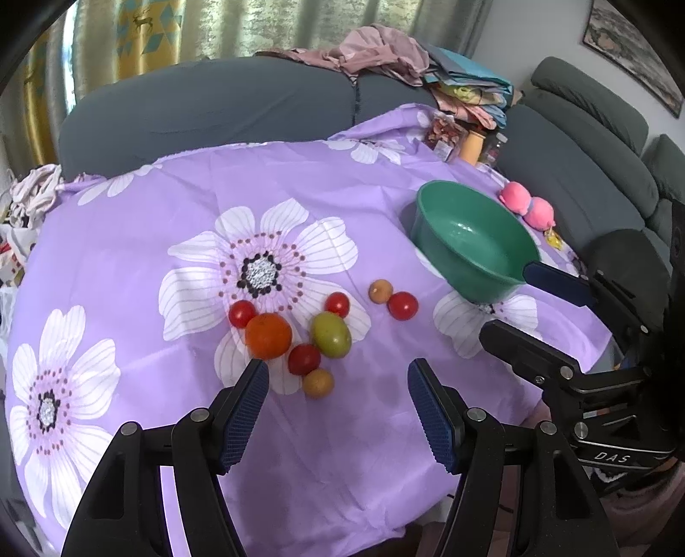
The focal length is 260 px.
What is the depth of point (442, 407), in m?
0.079
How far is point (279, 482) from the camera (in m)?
0.150
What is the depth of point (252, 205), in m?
0.337
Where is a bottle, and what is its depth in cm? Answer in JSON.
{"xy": [488, 157], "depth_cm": 68.8}
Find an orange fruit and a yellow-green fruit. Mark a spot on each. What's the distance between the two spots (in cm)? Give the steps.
Orange fruit: pixel (267, 331), depth ~ 21.3 cm
Yellow-green fruit: pixel (332, 337), depth ~ 22.6 cm
Offset in the image plane ~ 5.4 cm
Depth offset = 22.6 - 21.3 = 1.3 cm
Straight-line distance = sqrt(offset in the image plane**2 + depth offset**2) = sqrt(5.4**2 + 1.3**2) = 5.6 cm
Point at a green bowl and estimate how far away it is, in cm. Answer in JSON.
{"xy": [476, 244], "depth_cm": 39.8}
